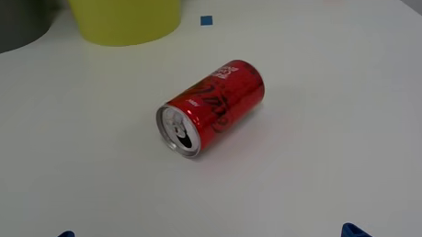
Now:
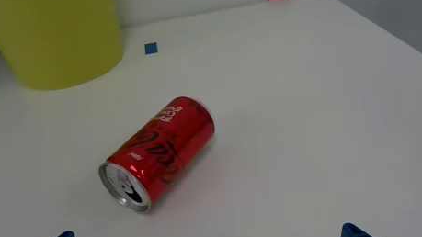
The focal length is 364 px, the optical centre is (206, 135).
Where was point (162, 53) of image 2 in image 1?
[217, 26]
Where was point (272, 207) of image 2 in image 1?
[311, 168]
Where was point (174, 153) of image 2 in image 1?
[226, 107]
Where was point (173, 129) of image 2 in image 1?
[227, 85]
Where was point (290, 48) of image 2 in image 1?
[341, 35]
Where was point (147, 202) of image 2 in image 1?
[197, 147]
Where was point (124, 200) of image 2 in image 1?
[174, 145]
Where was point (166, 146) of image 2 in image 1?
[221, 99]
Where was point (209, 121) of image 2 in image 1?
[260, 85]
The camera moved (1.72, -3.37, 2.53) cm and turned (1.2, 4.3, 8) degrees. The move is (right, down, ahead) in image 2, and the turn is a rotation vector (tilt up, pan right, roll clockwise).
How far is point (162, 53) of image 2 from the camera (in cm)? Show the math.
Match in image 1: (217, 26)
Lens distortion: small
With the camera's turn undone = (217, 26) rotated by (-1.2, -4.3, -8) degrees = (175, 35)
Shift in y = 35 - 53 = -18 px
Pixels from centre = 35 - 135 = -100 px
Depth = (focal length * move down - pixels from centre * move ahead) / shift = (364 * (-3.37) - (-100) * 2.53) / (-18) = (-1226.68 - (-253)) / (-18) = -973.68 / (-18) = 54.1 cm
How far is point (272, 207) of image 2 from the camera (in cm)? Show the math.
Match in image 1: (311, 168)
Lens distortion: small
With the camera's turn undone = (311, 168) rotated by (-1.2, -4.3, -8) degrees = (286, 162)
Shift in y = 162 - 207 = -45 px
Pixels from centre = 162 - 135 = 27 px
Depth = (focal length * move down - pixels from centre * move ahead) / shift = (364 * (-3.37) - 27 * 2.53) / (-45) = (-1226.68 - 68.31) / (-45) = -1294.99 / (-45) = 28.8 cm
